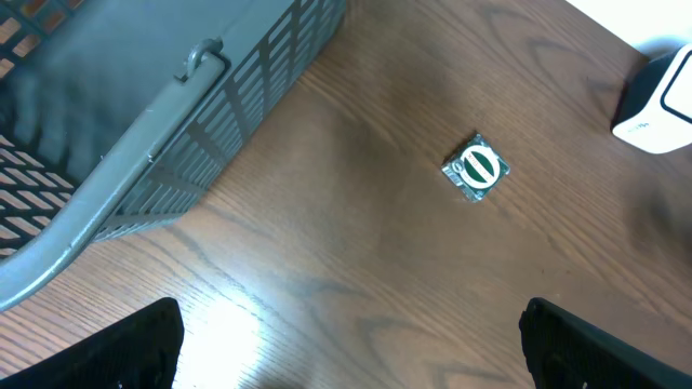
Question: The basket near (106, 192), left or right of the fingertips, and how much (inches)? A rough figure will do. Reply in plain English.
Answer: Compared with the fingertips, the basket near (106, 192) sits off to the side by 4 in to the left.

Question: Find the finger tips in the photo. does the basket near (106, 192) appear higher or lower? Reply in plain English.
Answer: The basket near (106, 192) is higher in the photo.

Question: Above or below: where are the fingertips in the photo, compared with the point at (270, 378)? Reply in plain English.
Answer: In the photo, the fingertips are above the point at (270, 378).

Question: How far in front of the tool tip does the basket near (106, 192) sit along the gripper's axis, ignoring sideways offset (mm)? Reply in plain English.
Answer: Only counting the approach direction, the basket near (106, 192) is forward of the fingertip plane by 73 mm.

